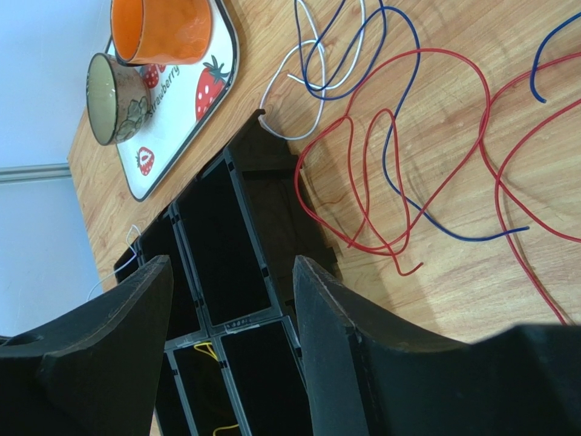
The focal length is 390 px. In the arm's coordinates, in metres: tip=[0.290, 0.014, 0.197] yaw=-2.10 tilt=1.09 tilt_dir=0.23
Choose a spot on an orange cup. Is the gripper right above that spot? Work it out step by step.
Orange cup: pixel (161, 28)
Spot straight below the gripper: (455, 209)
Offset right in the picture ≈ -0.267 m
Offset up in the picture ≈ 0.163 m
Picture right, in the arm's axes = (cos(yaw), sin(yaw)) = (cos(-2.10), sin(-2.10)) = (-0.505, -0.863)
Picture up, in the arm's axes = (-sin(yaw), cos(yaw)) = (0.863, -0.505)
Move = offset right × picture right + offset up × picture up = -0.267 × (-0.505, -0.863) + 0.163 × (0.863, -0.505) = (0.276, 0.148) m
New position = tip + move = (0.290, 0.014) + (0.276, 0.148) = (0.566, 0.162) m
Length of the move = √(0.276² + 0.148²) = 0.313 m
Lined up (within 0.02 m)? 0.313 ≥ 0.02, so no
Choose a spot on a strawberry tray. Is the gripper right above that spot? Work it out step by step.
Strawberry tray: pixel (187, 86)
Spot straight below the gripper: (455, 209)
Offset right in the picture ≈ -0.330 m
Offset up in the picture ≈ 0.118 m
Picture right, in the arm's axes = (cos(yaw), sin(yaw)) = (cos(-2.10), sin(-2.10)) = (-0.505, -0.863)
Picture up, in the arm's axes = (-sin(yaw), cos(yaw)) = (0.863, -0.505)
Move = offset right × picture right + offset up × picture up = -0.330 × (-0.505, -0.863) + 0.118 × (0.863, -0.505) = (0.268, 0.225) m
New position = tip + move = (0.290, 0.014) + (0.268, 0.225) = (0.558, 0.239) m
Length of the move = √(0.268² + 0.225²) = 0.350 m
Lined up (within 0.02 m)? 0.350 ≥ 0.02, so no
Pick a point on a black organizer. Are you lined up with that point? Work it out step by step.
Black organizer: pixel (233, 229)
Spot straight below the gripper: (455, 209)
Offset right in the picture ≈ -0.221 m
Offset up in the picture ≈ -0.047 m
Picture right, in the arm's axes = (cos(yaw), sin(yaw)) = (cos(-2.10), sin(-2.10)) = (-0.505, -0.863)
Picture up, in the arm's axes = (-sin(yaw), cos(yaw)) = (0.863, -0.505)
Move = offset right × picture right + offset up × picture up = -0.221 × (-0.505, -0.863) + (-0.047) × (0.863, -0.505) = (0.071, 0.214) m
New position = tip + move = (0.290, 0.014) + (0.071, 0.214) = (0.361, 0.228) m
Length of the move = √(0.071² + 0.214²) = 0.225 m
Lined up (within 0.02 m)? 0.225 ≥ 0.02, so no
